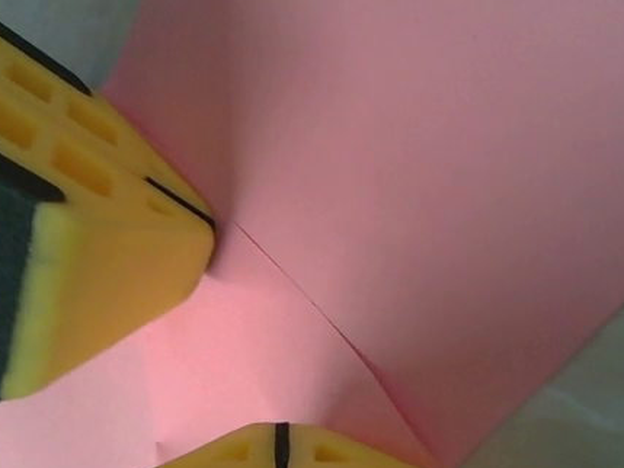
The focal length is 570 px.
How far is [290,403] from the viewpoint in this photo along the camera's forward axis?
10.4 cm

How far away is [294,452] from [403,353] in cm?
2.4

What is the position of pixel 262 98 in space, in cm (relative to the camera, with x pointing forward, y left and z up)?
(10.0, 0.9, 2.4)

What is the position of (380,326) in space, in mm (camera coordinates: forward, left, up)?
(93, -11, -15)

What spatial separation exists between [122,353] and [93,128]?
0.053 m

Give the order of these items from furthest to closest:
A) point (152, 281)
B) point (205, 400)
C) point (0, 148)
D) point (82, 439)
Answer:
point (82, 439) > point (205, 400) > point (152, 281) > point (0, 148)

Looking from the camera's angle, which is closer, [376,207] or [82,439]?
[376,207]

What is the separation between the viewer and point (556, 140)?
0.077 m

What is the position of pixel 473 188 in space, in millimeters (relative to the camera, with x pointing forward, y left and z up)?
(83, -23, 7)

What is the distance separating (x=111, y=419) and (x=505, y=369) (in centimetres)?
9.3

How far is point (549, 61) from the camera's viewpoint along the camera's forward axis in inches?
2.99

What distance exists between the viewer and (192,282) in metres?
0.106

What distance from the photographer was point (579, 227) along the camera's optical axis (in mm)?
76

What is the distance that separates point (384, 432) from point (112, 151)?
2.60 inches

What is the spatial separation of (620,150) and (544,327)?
0.025 meters

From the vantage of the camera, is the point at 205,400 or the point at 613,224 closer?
the point at 613,224

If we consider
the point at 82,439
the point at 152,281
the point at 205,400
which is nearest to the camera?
the point at 152,281

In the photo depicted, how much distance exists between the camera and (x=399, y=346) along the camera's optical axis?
9.2 centimetres

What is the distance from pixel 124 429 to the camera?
5.13 inches

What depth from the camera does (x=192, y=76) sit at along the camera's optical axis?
107 millimetres

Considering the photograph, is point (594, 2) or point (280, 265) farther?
point (280, 265)

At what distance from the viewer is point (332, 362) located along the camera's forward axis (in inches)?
3.88

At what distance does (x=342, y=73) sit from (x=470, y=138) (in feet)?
0.076
